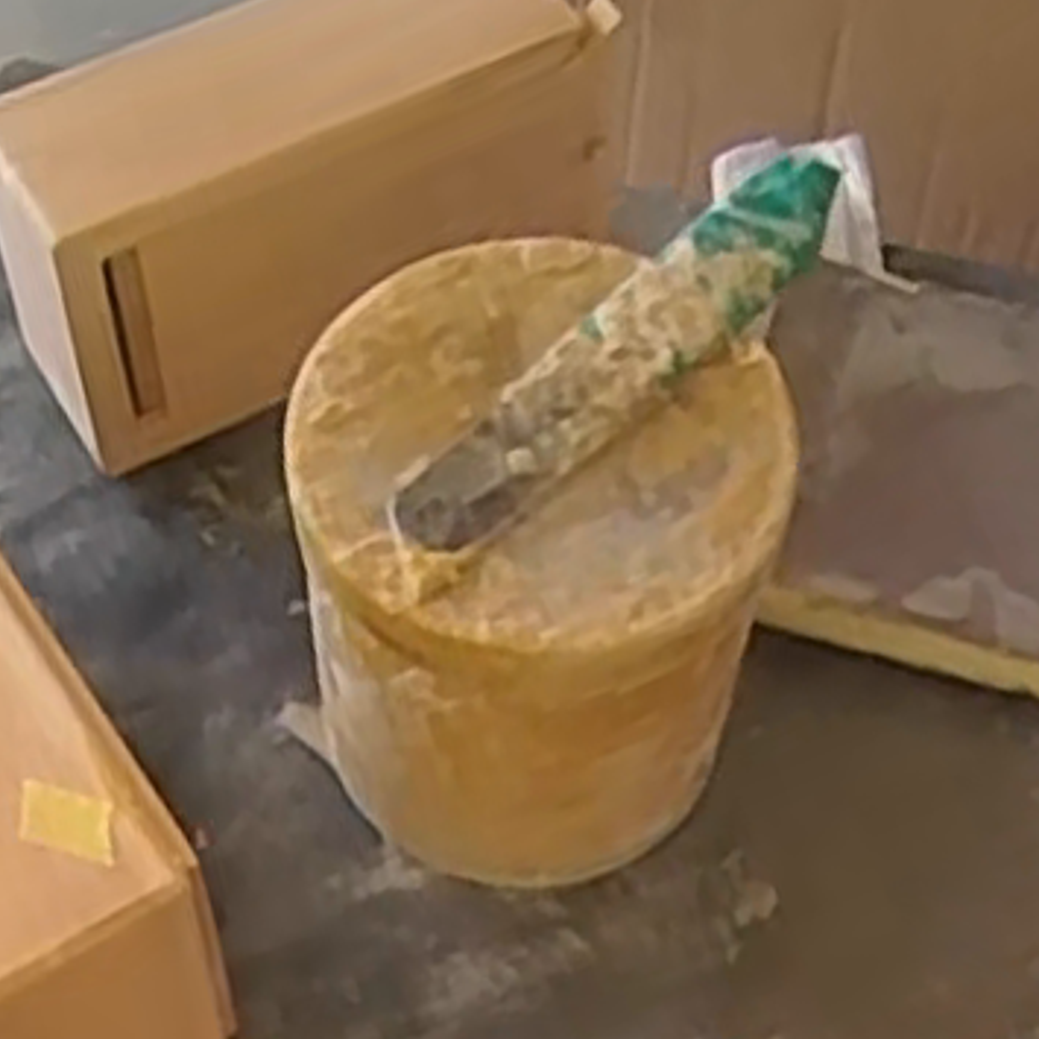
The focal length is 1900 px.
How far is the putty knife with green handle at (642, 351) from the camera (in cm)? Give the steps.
Endpoints: (408, 545), (839, 169)
Physical size ≈ 9.6 cm
Apparent size = √((839 − 408)² + (545 − 169)²) = 572 px
Depth = focal length × physical size ÷ apparent size = 1900 × 9.6 ÷ 572 = 31.9 cm
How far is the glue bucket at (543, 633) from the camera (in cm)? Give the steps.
Endpoints: (543, 235), (539, 890)
Physical size ≈ 12.0 cm
Apparent size = √((543 − 539)² + (890 − 235)²) = 655 px
Depth = focal length × physical size ÷ apparent size = 1900 × 12.0 ÷ 655 = 34.8 cm
